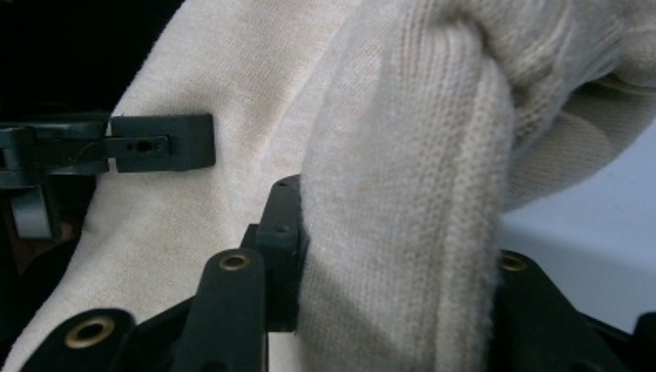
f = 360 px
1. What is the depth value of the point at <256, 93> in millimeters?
144
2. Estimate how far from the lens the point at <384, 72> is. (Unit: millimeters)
69
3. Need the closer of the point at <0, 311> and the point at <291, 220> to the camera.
point at <291, 220>
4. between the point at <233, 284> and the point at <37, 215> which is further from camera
point at <37, 215>
